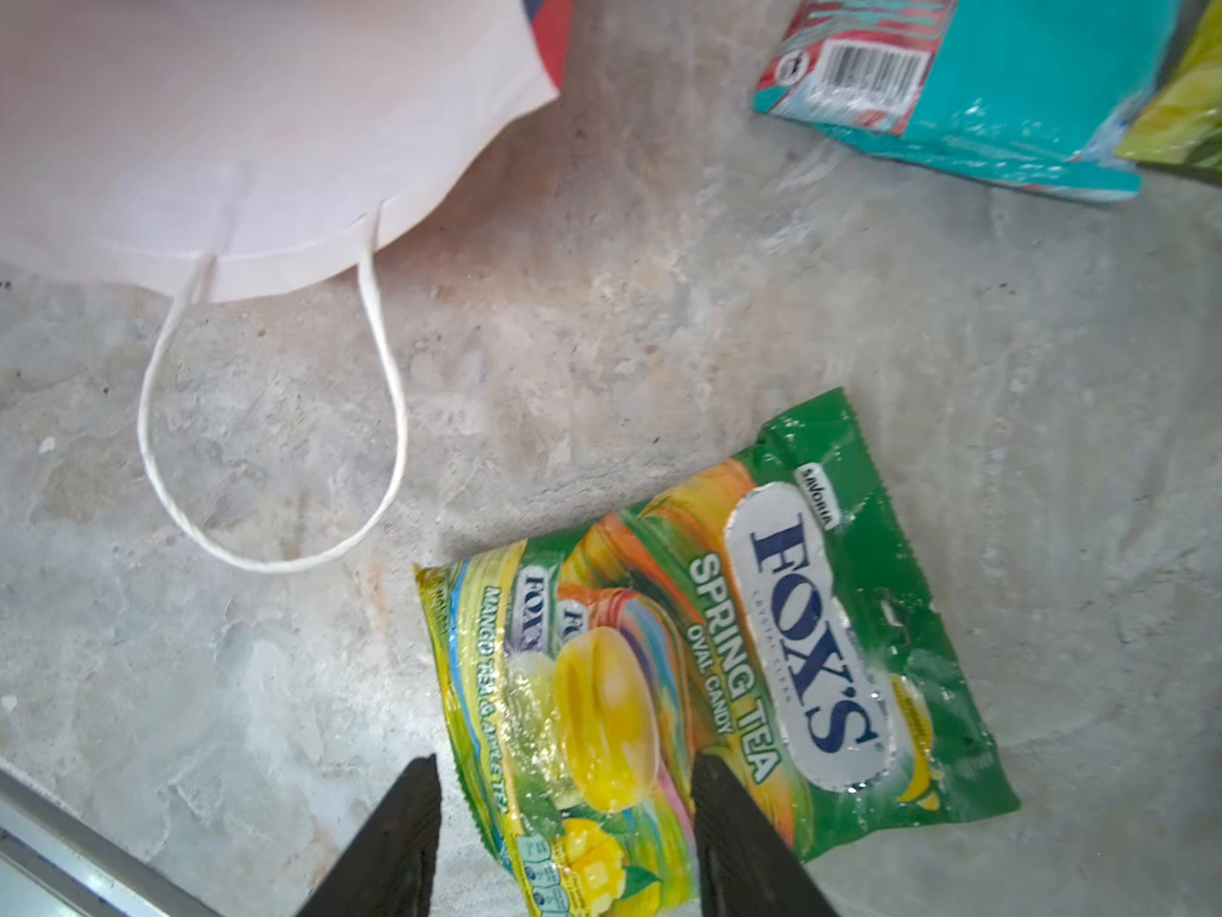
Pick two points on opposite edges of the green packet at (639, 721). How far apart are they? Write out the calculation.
Actual size ≈ 16.6 cm
Edge pixels: (466, 796), (929, 597)
Apparent size = sqrt((929 - 466)^2 + (796 - 597)^2) = 504 px
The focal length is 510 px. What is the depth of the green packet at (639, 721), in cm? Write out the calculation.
Depth = focal length * actual size / apparent size = 510 * 16.6 / 504 = 16.8 cm
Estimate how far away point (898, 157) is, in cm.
20.0
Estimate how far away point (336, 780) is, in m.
0.21
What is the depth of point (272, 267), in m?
0.17
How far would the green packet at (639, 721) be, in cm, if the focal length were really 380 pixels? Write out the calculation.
Depth = focal length * actual size / apparent size = 380 * 16.6 / 504 = 12.5 cm
